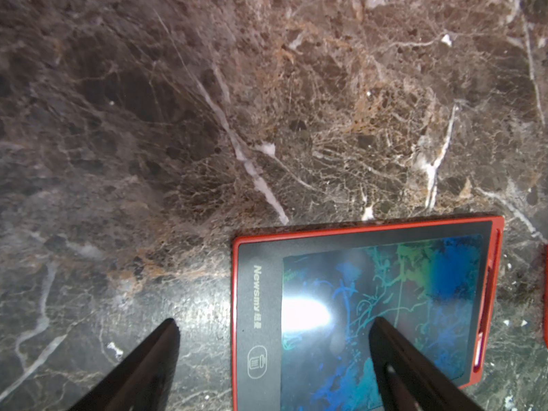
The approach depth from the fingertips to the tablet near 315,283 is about 4.2 cm.
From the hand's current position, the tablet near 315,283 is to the right.
